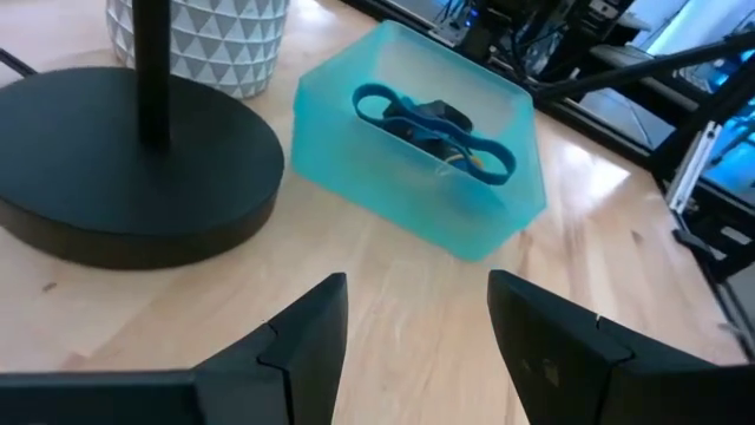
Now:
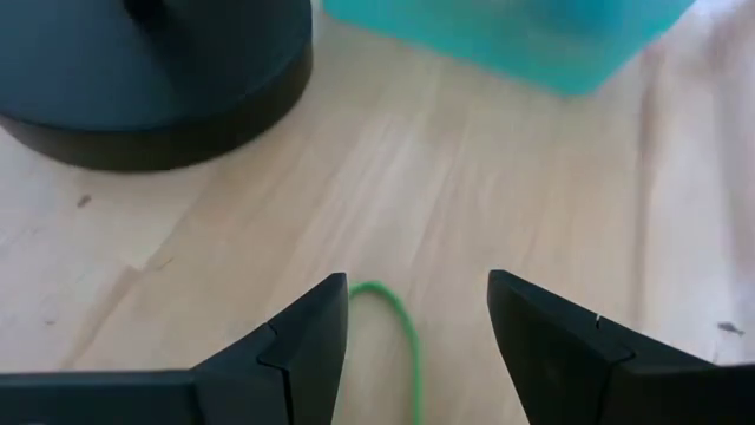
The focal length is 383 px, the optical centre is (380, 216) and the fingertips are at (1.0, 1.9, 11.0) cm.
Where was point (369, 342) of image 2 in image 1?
out of view
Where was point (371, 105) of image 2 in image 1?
[317, 241]
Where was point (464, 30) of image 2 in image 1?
[393, 199]
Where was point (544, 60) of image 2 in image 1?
[448, 230]
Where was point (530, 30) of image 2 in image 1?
[439, 207]
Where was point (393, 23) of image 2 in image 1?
[341, 185]
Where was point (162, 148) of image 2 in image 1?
[139, 251]
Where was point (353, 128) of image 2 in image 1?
[300, 258]
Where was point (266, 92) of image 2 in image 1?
[240, 221]
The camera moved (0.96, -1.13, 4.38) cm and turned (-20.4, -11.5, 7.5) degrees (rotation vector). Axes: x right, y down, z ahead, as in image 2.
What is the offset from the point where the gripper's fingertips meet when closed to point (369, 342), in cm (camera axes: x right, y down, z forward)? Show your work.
In image 1: out of view, so can't triangulate
Depth by eye ≈ 14.3 cm
Right of the camera = (x - centre x) * depth / focal length = (369 - 380) * 14.3 / 383 = -0.4 cm
Down from the camera = (y - centre y) * depth / focal length = (342 - 216) * 14.3 / 383 = 4.7 cm
From the fingertips = (right, down, depth) - fingertips = (-0.4, 4.7, 14.3) - (1.0, 1.9, 11.0) = (-1.4, 2.8, 3.3) cm
Is that point where the fingertips would close? no
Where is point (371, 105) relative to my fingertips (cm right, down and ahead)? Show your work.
In image 1: (317, 241)
Lens distortion: small
Without the rotation = (317, 241) rotated by (20.4, 11.5, -7.5) degrees = (389, 105)
Parallax in x = 389 - 371 = 18 px
Pixels from centre = 389 - 380 = 9 px
Depth = (focal length * move right - pixels from centre * move ahead) / parallax = (383 * 0.96 - 9 * 4.38) / 18 = (367.68 - 39.42) / 18 = 328.26 / 18 = 18.2 cm
Right of the camera = (x - centre x) * depth / focal length = (371 - 380) * 18.2 / 383 = -0.4 cm
Down from the camera = (y - centre y) * depth / focal length = (105 - 216) * 18.2 / 383 = -5.3 cm
From the fingertips = (right, down, depth) - fingertips = (-0.4, -5.3, 18.2) - (1.0, 1.9, 11.0) = (-1.4, -7.2, 7.2) cm
Is that point where the fingertips would close? no
